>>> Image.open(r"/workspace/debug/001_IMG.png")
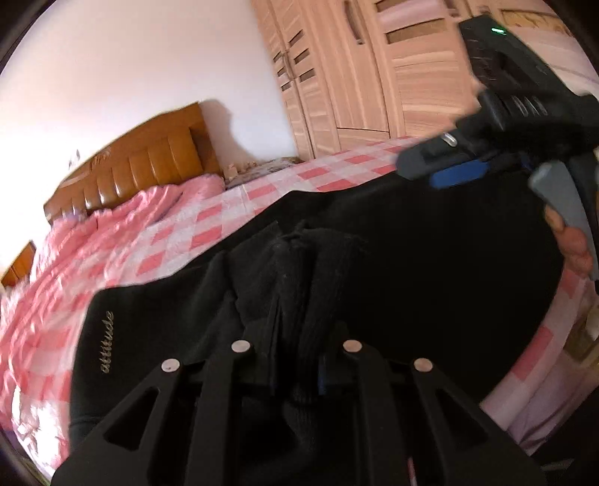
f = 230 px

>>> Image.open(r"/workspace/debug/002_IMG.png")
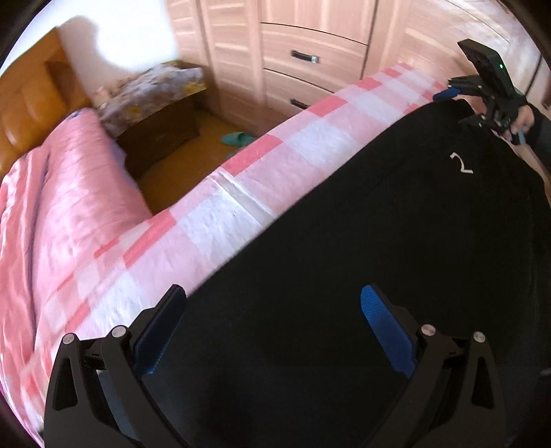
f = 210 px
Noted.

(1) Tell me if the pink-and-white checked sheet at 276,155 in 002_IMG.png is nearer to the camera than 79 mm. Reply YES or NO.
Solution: NO.
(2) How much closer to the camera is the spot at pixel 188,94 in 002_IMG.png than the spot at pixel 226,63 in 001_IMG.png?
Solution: 429 mm.
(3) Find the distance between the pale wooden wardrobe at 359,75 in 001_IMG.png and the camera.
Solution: ~652 mm.
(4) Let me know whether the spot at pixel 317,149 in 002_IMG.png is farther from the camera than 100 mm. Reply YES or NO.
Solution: YES.
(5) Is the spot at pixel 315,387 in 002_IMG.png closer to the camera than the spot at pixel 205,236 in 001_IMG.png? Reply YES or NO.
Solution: YES.
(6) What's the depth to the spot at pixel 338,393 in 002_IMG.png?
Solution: ~90 mm.
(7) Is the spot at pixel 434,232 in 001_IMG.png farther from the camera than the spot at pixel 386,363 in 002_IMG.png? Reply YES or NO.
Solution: YES.
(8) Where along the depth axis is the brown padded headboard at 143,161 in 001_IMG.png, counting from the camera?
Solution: ~1299 mm.
